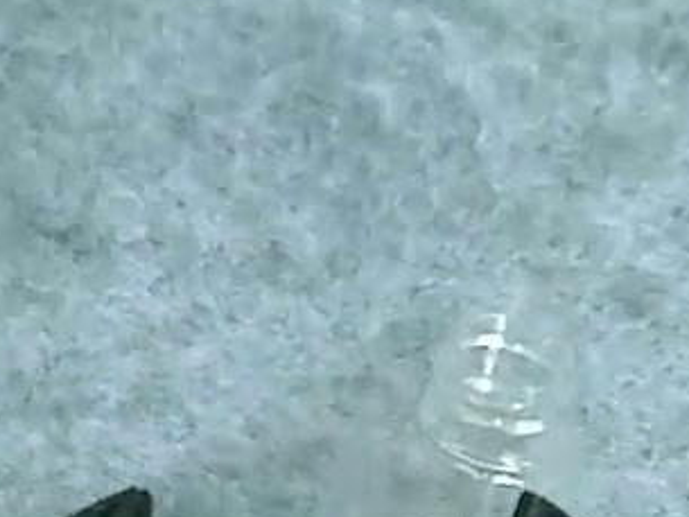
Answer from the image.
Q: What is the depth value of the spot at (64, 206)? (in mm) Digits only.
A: 144
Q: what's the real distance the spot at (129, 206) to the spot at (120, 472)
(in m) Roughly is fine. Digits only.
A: 0.05
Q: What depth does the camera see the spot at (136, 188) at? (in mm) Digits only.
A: 142
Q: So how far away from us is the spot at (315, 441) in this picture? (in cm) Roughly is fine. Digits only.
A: 16
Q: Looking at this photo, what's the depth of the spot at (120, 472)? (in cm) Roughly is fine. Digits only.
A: 17
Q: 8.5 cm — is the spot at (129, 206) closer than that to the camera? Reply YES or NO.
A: NO
